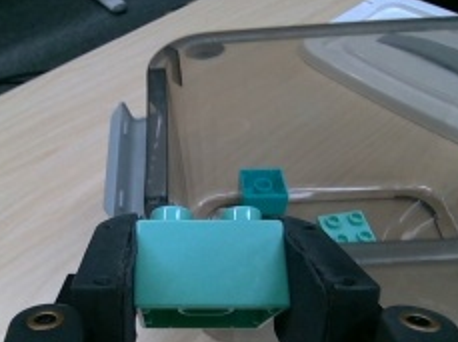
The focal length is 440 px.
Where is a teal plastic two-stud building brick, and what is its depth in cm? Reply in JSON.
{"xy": [211, 281], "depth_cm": 9.5}
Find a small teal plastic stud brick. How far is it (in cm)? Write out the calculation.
Pixel: (263, 189)
Endpoints: (241, 192), (287, 192)
Apparent span = 287 − 241 = 46 px
Real span ≈ 3.3 cm
Depth = focal length × real span ÷ apparent span = 440 × 3.3 ÷ 46 = 31.6 cm
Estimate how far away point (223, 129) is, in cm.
30.1
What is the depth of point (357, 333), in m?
0.07
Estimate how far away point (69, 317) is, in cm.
7.3
